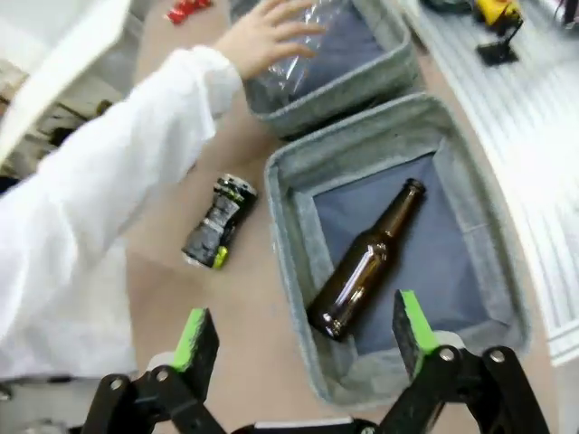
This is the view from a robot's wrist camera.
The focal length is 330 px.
- Distance to pixel 492,15 exceeds distance to pixel 237,80 by how much (inches)? Digits only.
= 6.4
- Distance to pixel 13,132 exceeds distance to the black-and-silver can located at 217,221 by how much (inches)? Digits only.
= 28.7
- Distance to pixel 260,281 exceeds distance to pixel 388,214 by how much (inches)? Digits only.
= 3.6
- Can you tell how far pixel 479,206 is from the camera (inches)? Digits only.
= 12.6
- Pixel 327,134 is how far from the camera (inches)? Digits only.
= 13.9
